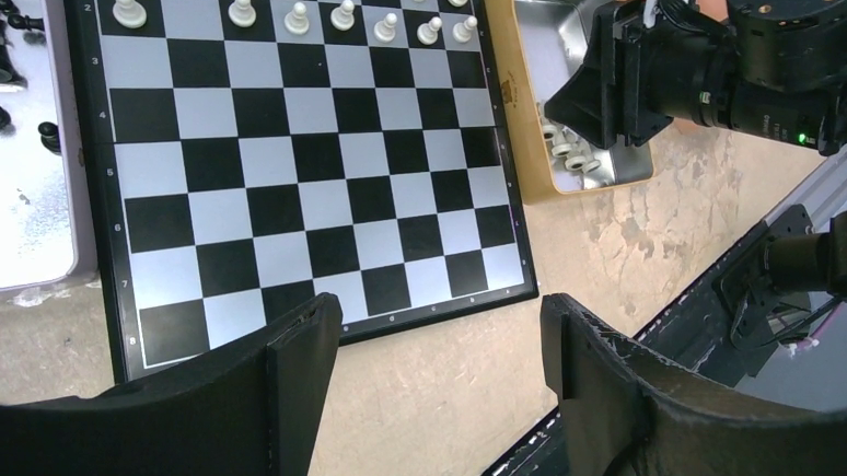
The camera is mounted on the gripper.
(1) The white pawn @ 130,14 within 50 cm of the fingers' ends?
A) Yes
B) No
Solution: A)
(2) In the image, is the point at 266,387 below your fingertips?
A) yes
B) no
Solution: A)
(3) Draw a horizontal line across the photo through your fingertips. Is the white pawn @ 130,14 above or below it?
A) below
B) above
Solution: B)
